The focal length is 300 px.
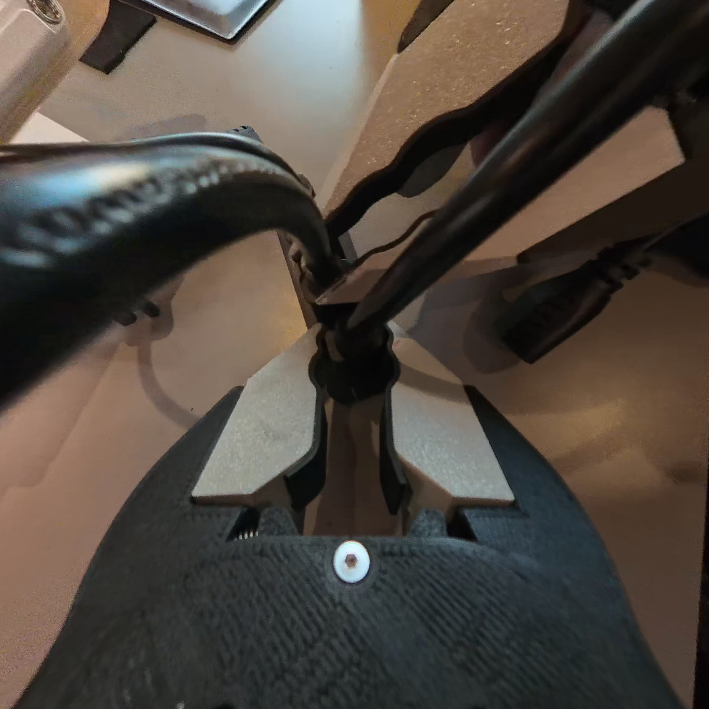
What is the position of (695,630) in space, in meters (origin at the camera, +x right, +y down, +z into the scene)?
(0.154, 0.124, 0.134)

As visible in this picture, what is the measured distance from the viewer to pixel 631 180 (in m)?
0.07

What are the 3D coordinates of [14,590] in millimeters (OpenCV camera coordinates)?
(-181, 126, 158)

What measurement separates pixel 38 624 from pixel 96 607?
0.19 meters

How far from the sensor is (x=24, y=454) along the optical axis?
177 millimetres

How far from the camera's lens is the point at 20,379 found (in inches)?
1.13

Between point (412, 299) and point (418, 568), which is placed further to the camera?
point (412, 299)

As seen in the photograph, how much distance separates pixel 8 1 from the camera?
135mm

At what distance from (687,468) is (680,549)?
39mm

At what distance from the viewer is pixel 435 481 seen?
0.07 m

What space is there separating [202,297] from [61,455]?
12.3 cm

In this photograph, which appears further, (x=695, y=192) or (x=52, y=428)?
(x=52, y=428)

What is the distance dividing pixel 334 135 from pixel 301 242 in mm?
202

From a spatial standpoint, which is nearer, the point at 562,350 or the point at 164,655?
the point at 164,655

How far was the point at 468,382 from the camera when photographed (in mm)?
171

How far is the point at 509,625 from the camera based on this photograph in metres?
0.04

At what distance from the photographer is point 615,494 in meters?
0.15
